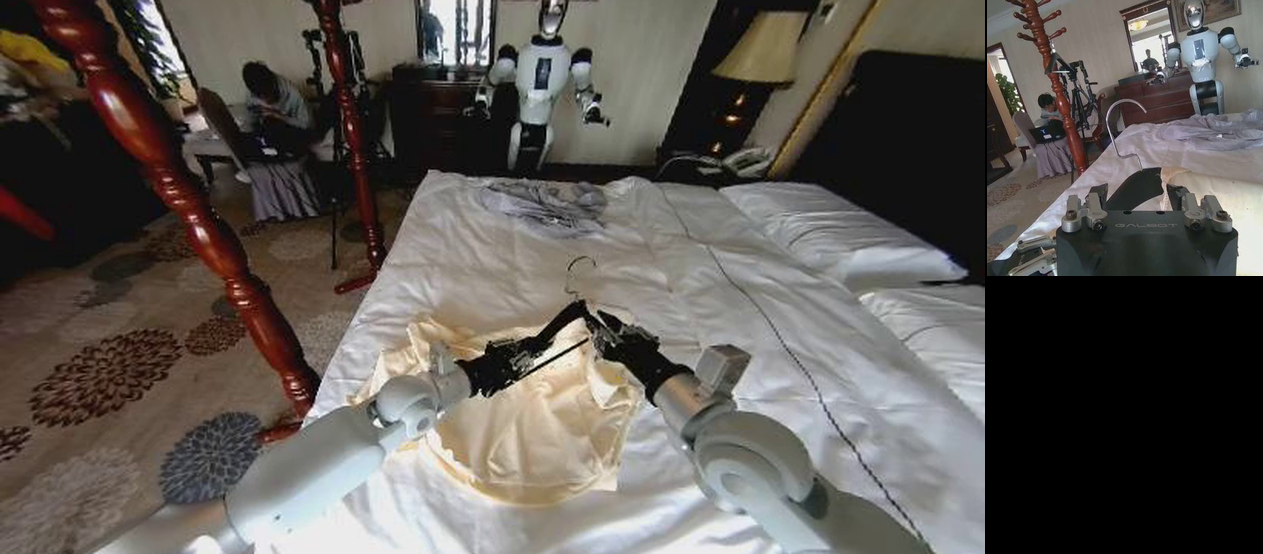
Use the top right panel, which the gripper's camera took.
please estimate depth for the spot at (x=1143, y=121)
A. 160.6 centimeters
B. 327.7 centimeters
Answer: B
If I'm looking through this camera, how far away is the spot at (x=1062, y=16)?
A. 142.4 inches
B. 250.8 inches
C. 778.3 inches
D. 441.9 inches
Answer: A
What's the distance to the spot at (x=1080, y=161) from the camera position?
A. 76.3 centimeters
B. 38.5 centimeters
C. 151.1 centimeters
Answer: C
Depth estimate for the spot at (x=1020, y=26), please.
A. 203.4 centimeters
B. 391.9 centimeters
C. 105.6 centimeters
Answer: B
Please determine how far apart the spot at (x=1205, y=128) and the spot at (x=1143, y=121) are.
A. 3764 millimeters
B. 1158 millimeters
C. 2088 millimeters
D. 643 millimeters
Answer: C
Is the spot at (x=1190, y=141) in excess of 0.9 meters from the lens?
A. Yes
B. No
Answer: A
